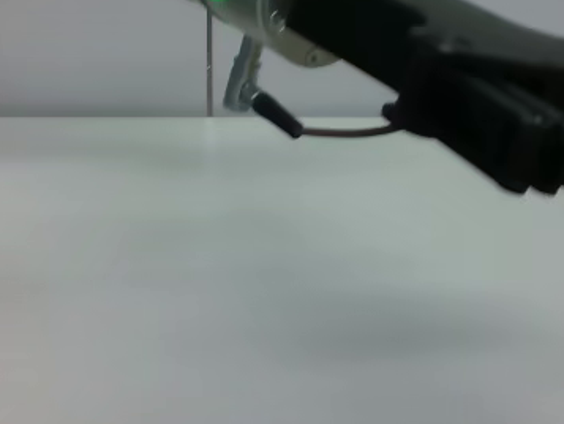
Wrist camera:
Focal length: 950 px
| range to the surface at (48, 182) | 65.5 centimeters. |
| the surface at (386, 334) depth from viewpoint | 51.5 centimeters. |
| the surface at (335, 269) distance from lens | 57.1 centimeters. |
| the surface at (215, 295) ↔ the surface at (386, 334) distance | 9.9 centimeters. |
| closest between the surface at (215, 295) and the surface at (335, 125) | The surface at (215, 295). |
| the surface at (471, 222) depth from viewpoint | 63.0 centimeters. |
